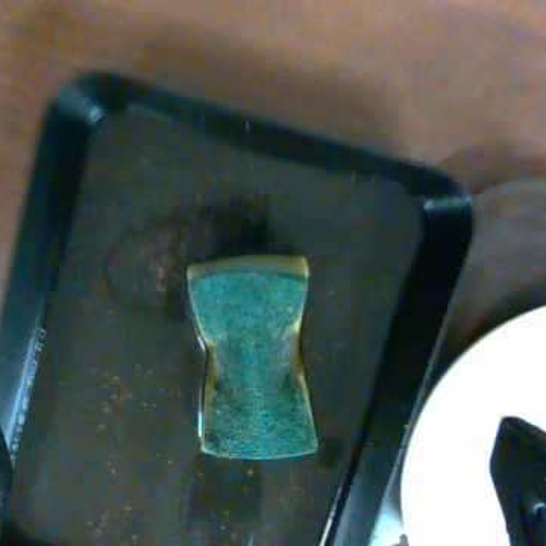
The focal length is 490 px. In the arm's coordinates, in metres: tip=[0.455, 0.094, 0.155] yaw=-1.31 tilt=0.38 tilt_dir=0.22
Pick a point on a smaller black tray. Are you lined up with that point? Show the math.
Smaller black tray: at (178, 182)
Spot straight below the gripper: (249, 324)
Error right in the picture ≈ -0.036 m
Error up in the picture ≈ 0.067 m
Picture right, in the arm's axes = (cos(yaw), sin(yaw)) = (cos(-1.31), sin(-1.31)) = (0.258, -0.966)
Picture up, in the arm's axes = (-sin(yaw), cos(yaw)) = (0.966, 0.258)
Move = error right × picture right + error up × picture up = -0.036 × (0.258, -0.966) + 0.067 × (0.966, 0.258) = (0.055, 0.052) m
New position = tip + move = (0.455, 0.094) + (0.055, 0.052) = (0.510, 0.146) m
Distance to move = √(0.055² + 0.052²) = 0.076 m
Lined up (within 0.02 m)? 0.076 ≥ 0.02, so no
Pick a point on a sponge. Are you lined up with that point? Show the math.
Sponge: at (247, 290)
Spot straight below the gripper: (249, 324)
Error right in the picture ≈ -0.001 m
Error up in the picture ≈ 0.016 m
Picture right, in the arm's axes = (cos(yaw), sin(yaw)) = (cos(-1.31), sin(-1.31)) = (0.258, -0.966)
Picture up, in the arm's axes = (-sin(yaw), cos(yaw)) = (0.966, 0.258)
Move = error right × picture right + error up × picture up = -0.001 × (0.258, -0.966) + 0.016 × (0.966, 0.258) = (0.015, 0.005) m
New position = tip + move = (0.455, 0.094) + (0.015, 0.005) = (0.470, 0.099) m
Distance to move = √(0.015² + 0.005²) = 0.016 m
Lined up (within 0.02 m)? 0.016 < 0.02, so yes
